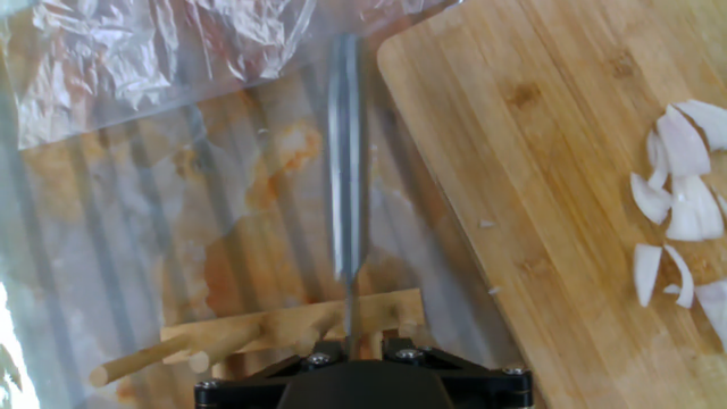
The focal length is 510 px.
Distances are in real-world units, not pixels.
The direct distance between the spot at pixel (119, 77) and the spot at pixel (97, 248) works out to 11 centimetres.
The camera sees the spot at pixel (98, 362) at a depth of 32 centimetres.
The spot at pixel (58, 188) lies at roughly 34 centimetres from the camera.
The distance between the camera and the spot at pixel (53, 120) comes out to 34 centimetres.
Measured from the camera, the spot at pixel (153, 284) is 33 centimetres away.
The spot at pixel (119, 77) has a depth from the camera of 34 centimetres.
